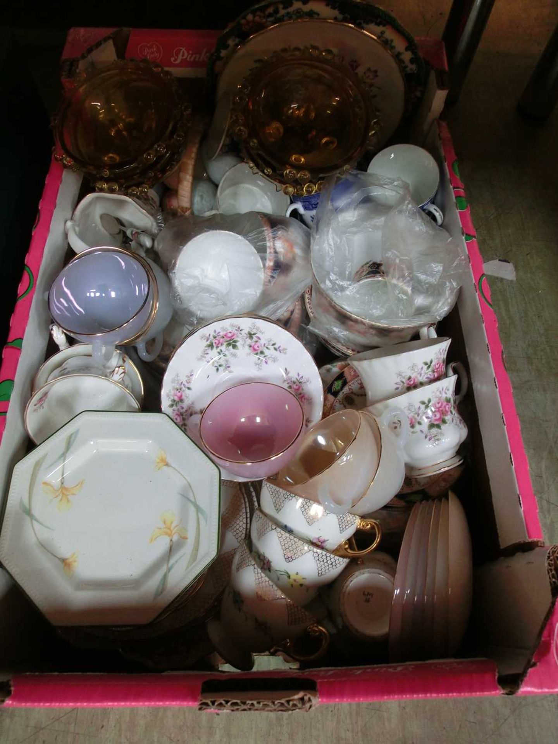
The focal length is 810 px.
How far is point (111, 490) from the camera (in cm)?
72.7
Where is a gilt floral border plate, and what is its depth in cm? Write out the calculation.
Position in the image: (238, 366)
Edge pixels: (165, 375), (314, 362)
Apparent size = √((314 − 165)² + (375 − 362)²) = 150 px
Actual size ≈ 14.5 cm
Depth = focal length × actual size / apparent size = 810 × 14.5 / 150 = 78.3 cm
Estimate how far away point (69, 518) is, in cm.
71.5
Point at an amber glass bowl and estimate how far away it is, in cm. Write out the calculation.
Position in the image: (303, 117)
Edge pixels: (232, 116), (376, 119)
Apparent size = √((376 − 232)² + (119 − 116)²) = 144 px
Actual size ≈ 15.0 cm
Depth = focal length × actual size / apparent size = 810 × 15.0 / 144 = 84.4 cm
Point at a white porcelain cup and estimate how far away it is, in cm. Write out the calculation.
Position in the image: (259, 617)
Edge pixels: (226, 590), (317, 657)
Apparent size = √((317 − 226)² + (657 − 590)²) = 113 px
Actual size ≈ 9.8 cm
Depth = focal length × actual size / apparent size = 810 × 9.8 / 113 = 70.2 cm
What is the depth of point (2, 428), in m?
0.737
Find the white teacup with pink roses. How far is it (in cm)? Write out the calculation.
Position in the image: (431, 419)
Edge pixels: (410, 472), (452, 362)
Apparent size = √((452 − 410)² + (472 − 362)²) = 118 px
Actual size ≈ 10.9 cm
Depth = focal length × actual size / apparent size = 810 × 10.9 / 118 = 74.8 cm
